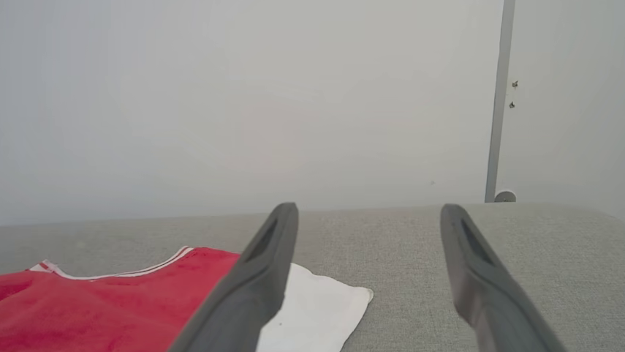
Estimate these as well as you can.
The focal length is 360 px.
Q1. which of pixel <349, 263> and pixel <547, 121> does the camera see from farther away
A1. It's pixel <547, 121>.

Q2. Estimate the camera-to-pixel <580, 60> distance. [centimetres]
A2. 55.5 cm, roughly.

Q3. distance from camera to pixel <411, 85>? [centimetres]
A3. It's about 57.5 cm away.

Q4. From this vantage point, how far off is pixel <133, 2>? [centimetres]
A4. 56.1 cm or so.

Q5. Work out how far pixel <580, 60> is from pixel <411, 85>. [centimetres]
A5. It's about 30.4 cm.

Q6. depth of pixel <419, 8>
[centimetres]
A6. Looks like 52.4 cm.

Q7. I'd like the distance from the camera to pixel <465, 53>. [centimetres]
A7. I'd estimate 54.5 cm.

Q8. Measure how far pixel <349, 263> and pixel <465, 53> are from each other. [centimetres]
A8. Approximately 38.8 cm.

